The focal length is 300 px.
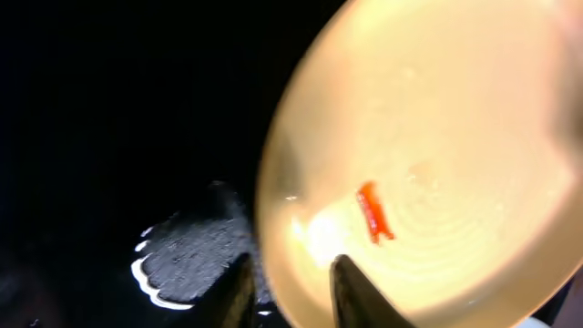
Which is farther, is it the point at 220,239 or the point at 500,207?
the point at 500,207

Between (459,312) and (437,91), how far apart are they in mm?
110

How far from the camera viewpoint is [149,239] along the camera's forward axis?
10.1 cm

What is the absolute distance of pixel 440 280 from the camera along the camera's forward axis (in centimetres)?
14.0

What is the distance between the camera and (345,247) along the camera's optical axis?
115 mm

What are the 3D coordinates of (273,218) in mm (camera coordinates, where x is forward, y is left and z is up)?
(101, 7, -18)

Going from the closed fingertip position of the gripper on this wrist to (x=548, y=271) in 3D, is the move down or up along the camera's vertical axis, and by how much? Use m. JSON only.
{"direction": "down", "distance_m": 0.023}

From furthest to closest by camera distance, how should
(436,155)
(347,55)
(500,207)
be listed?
1. (500,207)
2. (436,155)
3. (347,55)

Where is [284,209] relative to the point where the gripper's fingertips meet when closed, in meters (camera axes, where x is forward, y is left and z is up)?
(0.007, 0.002, 0.018)

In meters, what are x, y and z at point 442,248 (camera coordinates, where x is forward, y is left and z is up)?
(0.135, -0.068, -0.038)

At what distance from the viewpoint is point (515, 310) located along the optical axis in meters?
0.152

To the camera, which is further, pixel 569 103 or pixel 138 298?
pixel 569 103

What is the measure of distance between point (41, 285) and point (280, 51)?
0.108 m

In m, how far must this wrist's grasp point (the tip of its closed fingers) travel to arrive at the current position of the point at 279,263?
0.010

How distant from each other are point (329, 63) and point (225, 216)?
0.215 ft

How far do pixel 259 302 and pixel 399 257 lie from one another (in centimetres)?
6.3

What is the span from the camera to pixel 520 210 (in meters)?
0.149

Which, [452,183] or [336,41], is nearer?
[336,41]

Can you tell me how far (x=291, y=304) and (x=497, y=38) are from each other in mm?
129

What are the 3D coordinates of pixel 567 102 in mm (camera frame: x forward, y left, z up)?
(137, -128, 29)

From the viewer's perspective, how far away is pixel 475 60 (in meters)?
0.115

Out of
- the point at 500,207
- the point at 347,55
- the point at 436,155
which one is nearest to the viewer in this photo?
the point at 347,55

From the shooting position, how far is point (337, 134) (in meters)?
0.103

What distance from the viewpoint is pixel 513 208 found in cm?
14.7

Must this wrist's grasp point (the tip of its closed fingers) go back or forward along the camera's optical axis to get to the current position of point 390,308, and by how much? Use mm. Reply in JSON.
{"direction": "back", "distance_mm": 34}

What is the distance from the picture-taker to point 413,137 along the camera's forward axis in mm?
114
